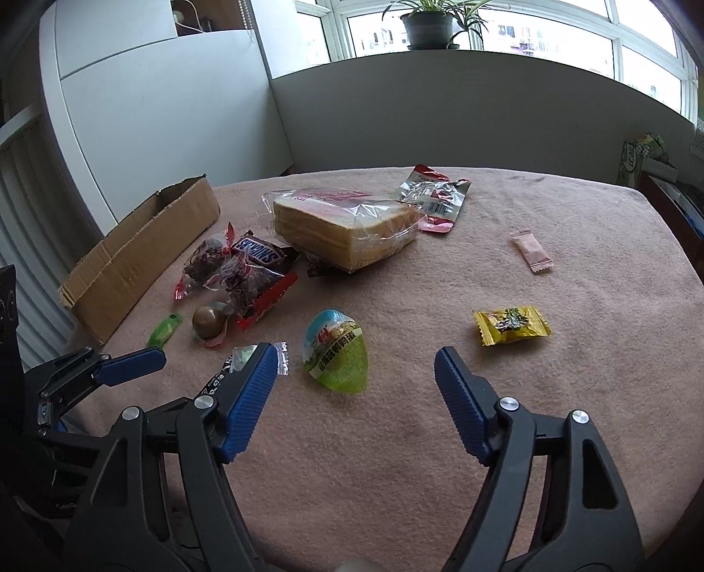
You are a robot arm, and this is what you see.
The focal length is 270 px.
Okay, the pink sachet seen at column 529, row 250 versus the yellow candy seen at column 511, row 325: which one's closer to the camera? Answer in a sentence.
The yellow candy is in front.
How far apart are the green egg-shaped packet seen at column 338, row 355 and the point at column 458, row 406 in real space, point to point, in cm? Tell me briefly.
Roughly 7.2 cm.
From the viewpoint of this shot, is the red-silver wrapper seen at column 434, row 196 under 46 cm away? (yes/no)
yes
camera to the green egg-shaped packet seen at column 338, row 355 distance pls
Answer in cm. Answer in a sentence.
The green egg-shaped packet seen at column 338, row 355 sits about 13.9 cm away.
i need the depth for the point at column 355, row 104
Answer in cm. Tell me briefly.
Approximately 67.5 cm.
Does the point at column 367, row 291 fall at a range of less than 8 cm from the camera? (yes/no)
no
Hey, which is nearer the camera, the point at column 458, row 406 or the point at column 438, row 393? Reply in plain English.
The point at column 458, row 406, by the look of it.
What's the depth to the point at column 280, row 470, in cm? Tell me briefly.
Roughly 11.0 cm from the viewpoint.
